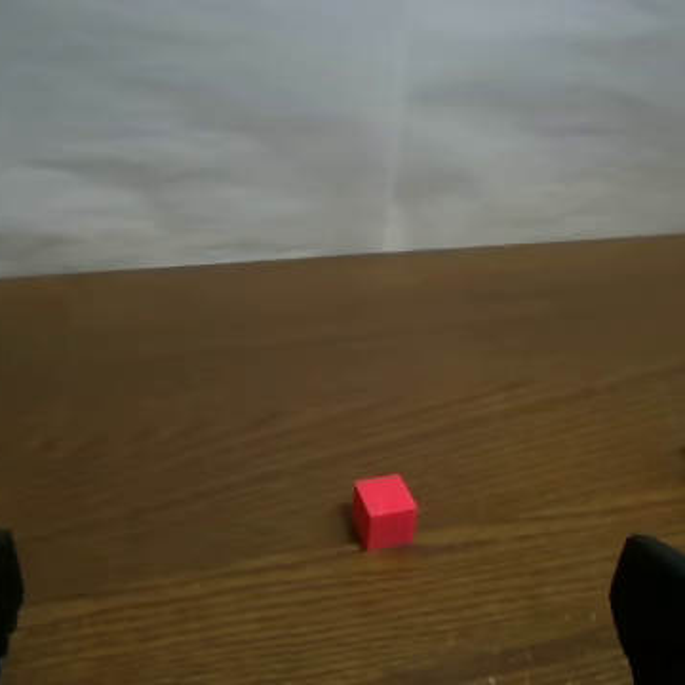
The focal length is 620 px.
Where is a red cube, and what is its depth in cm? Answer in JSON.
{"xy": [383, 512], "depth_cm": 31.0}
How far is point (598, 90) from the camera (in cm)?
64.6
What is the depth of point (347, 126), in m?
0.604
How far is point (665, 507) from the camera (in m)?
0.350
